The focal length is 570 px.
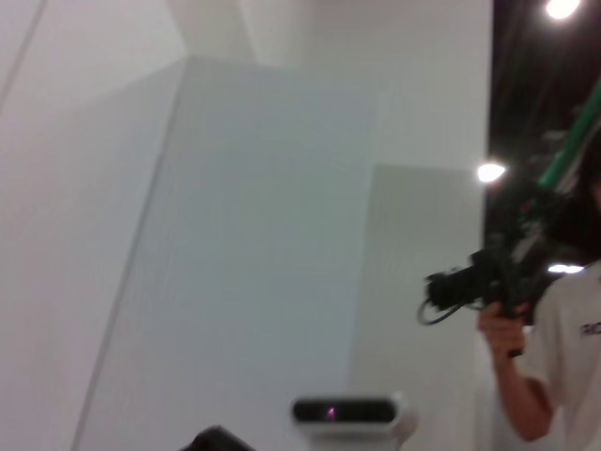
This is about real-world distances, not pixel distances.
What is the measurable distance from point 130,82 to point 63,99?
197mm

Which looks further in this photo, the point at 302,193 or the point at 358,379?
the point at 358,379

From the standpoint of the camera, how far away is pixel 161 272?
967 mm

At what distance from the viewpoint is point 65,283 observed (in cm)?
80.2

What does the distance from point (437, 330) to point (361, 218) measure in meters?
0.989

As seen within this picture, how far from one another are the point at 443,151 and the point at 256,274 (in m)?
1.475

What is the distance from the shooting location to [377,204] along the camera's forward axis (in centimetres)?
212.7

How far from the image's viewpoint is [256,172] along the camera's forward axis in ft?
3.457

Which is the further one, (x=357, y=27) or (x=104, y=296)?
(x=357, y=27)

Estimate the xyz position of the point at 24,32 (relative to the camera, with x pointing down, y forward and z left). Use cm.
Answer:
(-24.0, 70.7, 33.0)

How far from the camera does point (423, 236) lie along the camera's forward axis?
6.728 ft

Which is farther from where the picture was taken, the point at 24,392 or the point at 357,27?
the point at 357,27

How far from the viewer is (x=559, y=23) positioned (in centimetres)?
444.6

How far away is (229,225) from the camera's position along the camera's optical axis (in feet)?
3.292

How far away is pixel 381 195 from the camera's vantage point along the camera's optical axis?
7.038 feet

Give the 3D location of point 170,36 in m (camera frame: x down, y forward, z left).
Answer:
(-0.371, 1.112, 0.239)

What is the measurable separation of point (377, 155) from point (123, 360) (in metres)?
1.544

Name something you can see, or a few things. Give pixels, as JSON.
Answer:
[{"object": "person", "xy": [554, 358]}]
